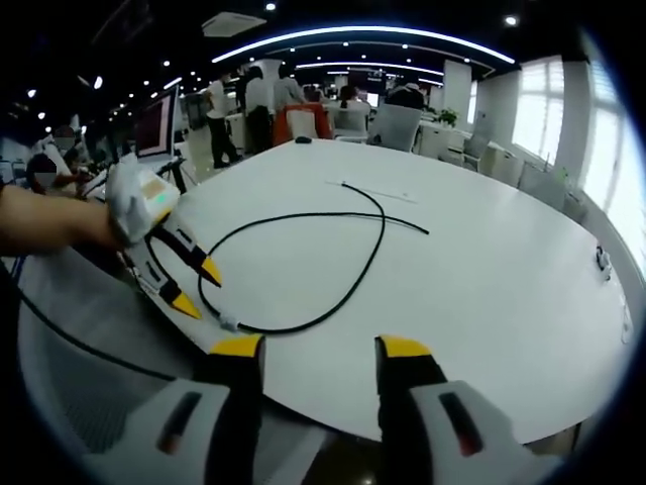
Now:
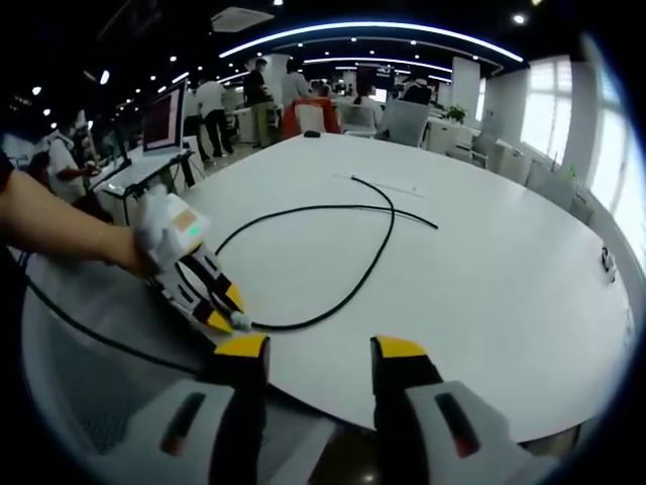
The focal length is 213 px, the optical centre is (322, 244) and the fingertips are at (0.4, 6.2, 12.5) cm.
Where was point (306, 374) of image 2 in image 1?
[299, 380]
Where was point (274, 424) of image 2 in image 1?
[267, 431]
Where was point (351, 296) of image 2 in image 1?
[344, 301]
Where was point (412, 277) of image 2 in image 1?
[404, 282]
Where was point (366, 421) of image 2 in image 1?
[362, 429]
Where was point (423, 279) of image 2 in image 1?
[415, 284]
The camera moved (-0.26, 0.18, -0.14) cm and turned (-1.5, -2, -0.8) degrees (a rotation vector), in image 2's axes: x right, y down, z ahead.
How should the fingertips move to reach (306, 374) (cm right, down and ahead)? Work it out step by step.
In image 1: (299, 380)
Lens distortion: too large to triangulate
Depth by eye: about 22.6 cm
Right of the camera: about -2.0 cm
Down from the camera: about 15.9 cm
From the fingertips = (right, down, depth) - fingertips = (-2.0, 15.9, 22.6) - (0.4, 6.2, 12.5) = (-2.4, 9.7, 10.1) cm
Between the fingers? no
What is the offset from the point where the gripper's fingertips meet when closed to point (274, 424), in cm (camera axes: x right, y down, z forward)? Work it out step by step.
In image 1: (267, 431)
Lens distortion: too large to triangulate
Depth by eye: about 16.2 cm
Right of the camera: about -5.2 cm
Down from the camera: about 19.3 cm
From the fingertips = (right, down, depth) - fingertips = (-5.2, 19.3, 16.2) - (0.4, 6.2, 12.5) = (-5.6, 13.1, 3.7) cm
Between the fingers? no
